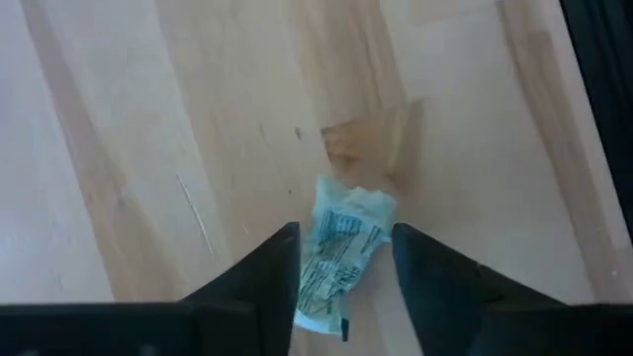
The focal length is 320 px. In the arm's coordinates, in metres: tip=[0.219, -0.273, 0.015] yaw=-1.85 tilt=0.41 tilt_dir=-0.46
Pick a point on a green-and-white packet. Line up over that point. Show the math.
Green-and-white packet: at (341, 252)
Spot straight below the gripper: (349, 236)
Error right in the image ≈ -0.003 m
Error up in the image ≈ -0.004 m
Image right, in the arm's axes = (cos(yaw), sin(yaw)) = (cos(-1.85), sin(-1.85)) = (-0.276, -0.961)
Image up, in the arm's axes = (-sin(yaw), cos(yaw)) = (0.961, -0.276)
Move = error right * image right + error up * image up = -0.003 * (-0.276, -0.961) + (-0.004) * (0.961, -0.276) = (-0.003, 0.004) m
Goal = tip + move = (0.219, -0.273) + (-0.003, 0.004) = (0.216, -0.269) m
Distance to move = sqrt((-0.003)^2 + 0.004^2) = 0.005 m
Lined up before the move (within 0.02 m)? 0.005 < 0.02, so yes
